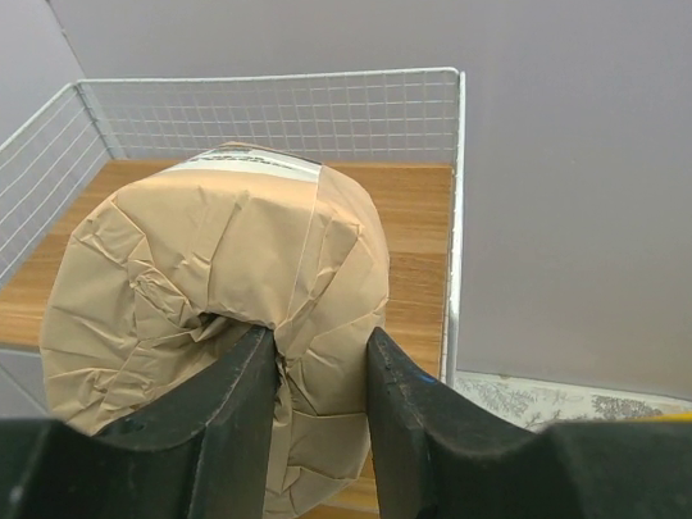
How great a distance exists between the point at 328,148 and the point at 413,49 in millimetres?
116

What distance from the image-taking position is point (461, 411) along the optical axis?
83 millimetres

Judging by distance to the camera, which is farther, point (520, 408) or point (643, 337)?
point (520, 408)

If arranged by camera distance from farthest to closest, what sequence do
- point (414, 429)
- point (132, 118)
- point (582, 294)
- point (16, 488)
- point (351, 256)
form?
point (582, 294) → point (132, 118) → point (351, 256) → point (414, 429) → point (16, 488)

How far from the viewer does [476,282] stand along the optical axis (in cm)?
59.2

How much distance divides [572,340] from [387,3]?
1.482 feet

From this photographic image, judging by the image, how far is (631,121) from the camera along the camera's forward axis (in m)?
0.426

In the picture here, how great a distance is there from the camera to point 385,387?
0.096 metres

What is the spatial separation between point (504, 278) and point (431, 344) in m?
0.345

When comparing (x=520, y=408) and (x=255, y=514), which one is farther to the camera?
(x=520, y=408)

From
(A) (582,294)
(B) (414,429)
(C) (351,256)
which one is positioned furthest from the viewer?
(A) (582,294)

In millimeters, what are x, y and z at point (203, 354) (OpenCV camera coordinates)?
(-41, 27, 140)

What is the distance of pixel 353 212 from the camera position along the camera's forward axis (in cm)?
13.8

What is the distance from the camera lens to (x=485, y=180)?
49.5 centimetres

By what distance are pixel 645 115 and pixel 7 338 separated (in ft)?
1.633

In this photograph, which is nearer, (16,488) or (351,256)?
(16,488)

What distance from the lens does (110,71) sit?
47.6 cm

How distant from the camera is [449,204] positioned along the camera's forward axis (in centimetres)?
34.0

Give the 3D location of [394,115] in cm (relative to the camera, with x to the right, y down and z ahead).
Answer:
(3.4, -10.1, 35.9)

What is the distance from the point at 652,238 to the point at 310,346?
481 millimetres

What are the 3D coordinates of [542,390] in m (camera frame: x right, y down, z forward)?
(0.266, 0.177, 0.683)

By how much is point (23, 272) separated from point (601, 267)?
0.530 meters

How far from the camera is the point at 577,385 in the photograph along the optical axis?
68.6 centimetres
